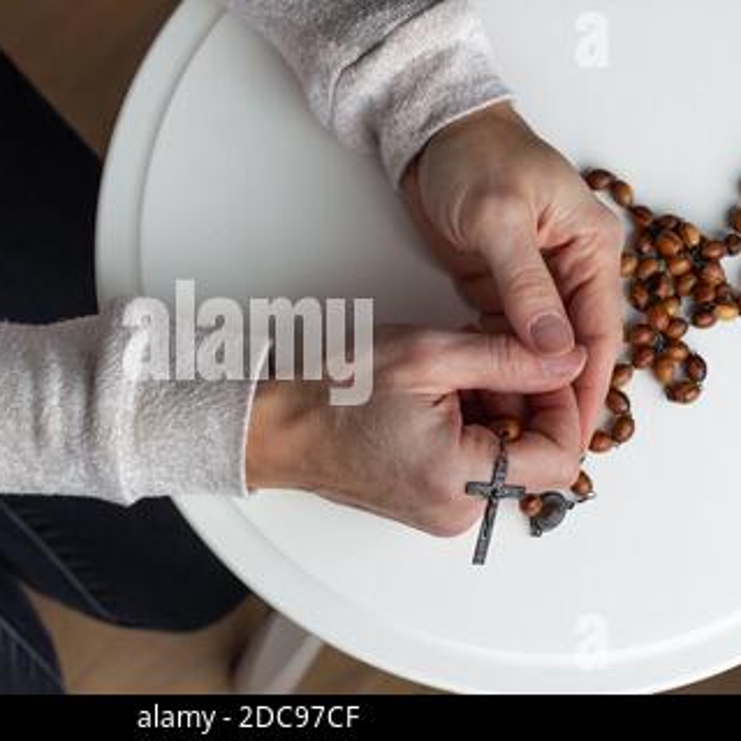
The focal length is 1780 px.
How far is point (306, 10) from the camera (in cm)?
70.2
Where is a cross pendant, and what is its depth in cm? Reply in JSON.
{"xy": [492, 501], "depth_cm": 67.3}
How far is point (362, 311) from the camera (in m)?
0.707
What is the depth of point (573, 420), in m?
0.674
